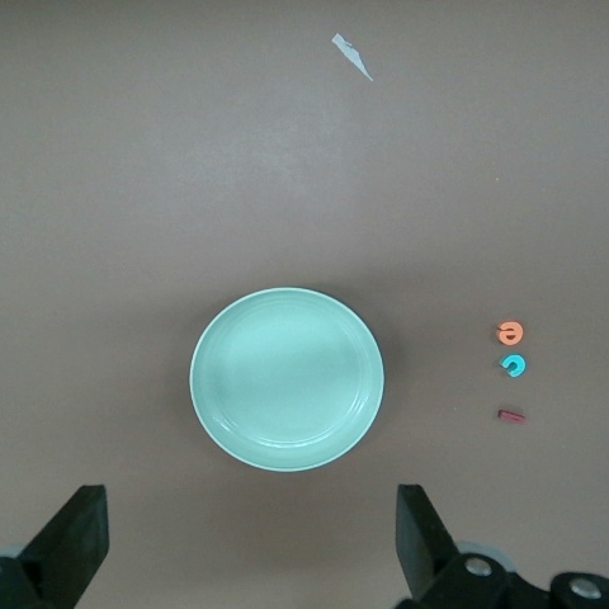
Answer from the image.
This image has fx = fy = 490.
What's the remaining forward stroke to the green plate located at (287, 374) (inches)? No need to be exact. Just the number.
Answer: 14
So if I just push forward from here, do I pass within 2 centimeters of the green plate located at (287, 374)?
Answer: No.
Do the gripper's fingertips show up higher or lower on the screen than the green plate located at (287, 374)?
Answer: Lower.
